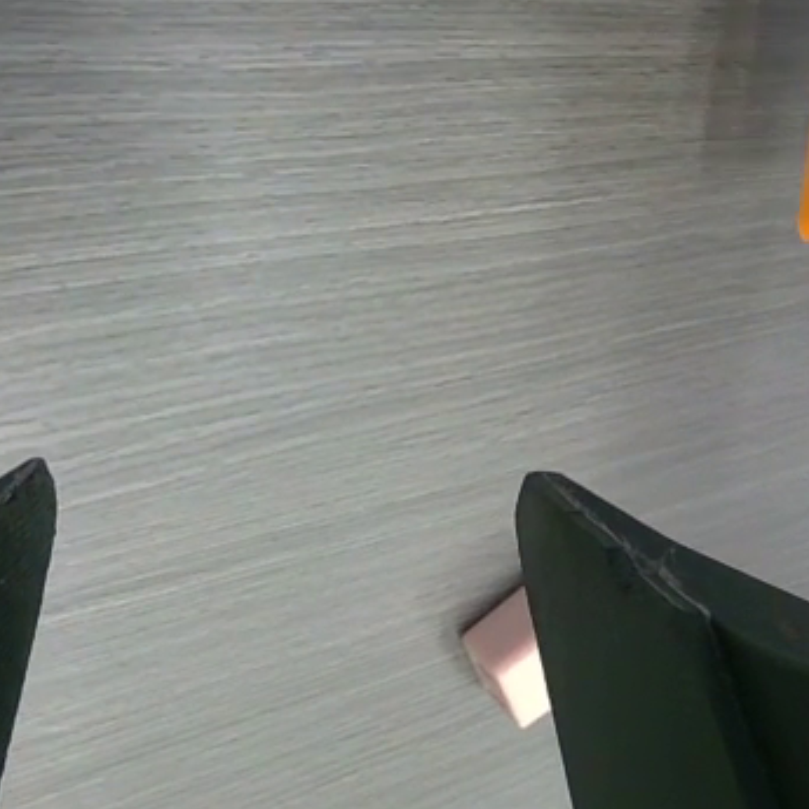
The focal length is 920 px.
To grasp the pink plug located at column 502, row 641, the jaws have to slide right.
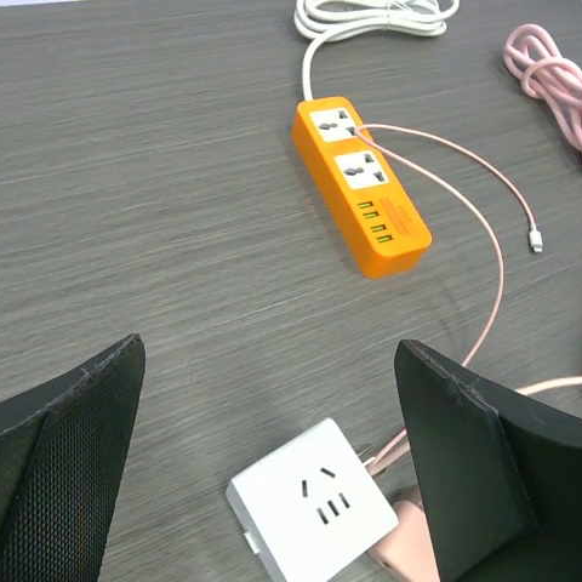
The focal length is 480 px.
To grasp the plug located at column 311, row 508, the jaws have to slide right.
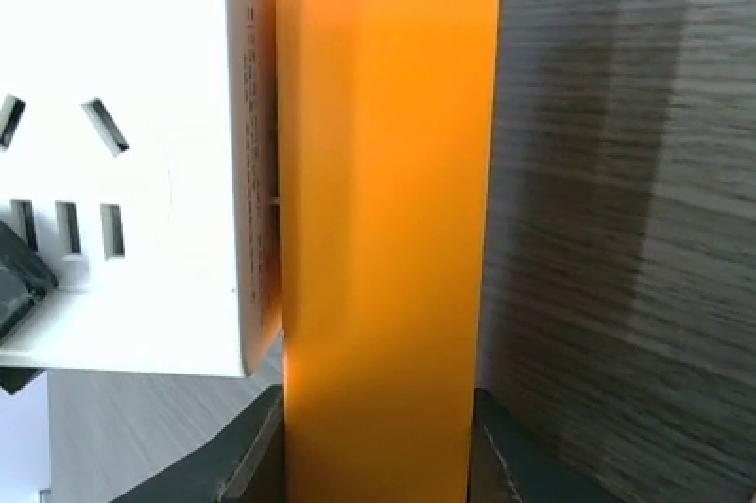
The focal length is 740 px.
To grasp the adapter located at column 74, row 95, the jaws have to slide left.
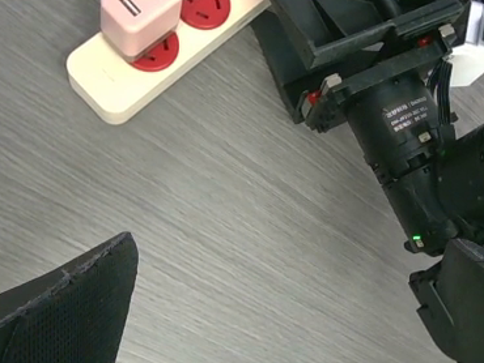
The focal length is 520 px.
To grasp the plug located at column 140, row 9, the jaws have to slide left.
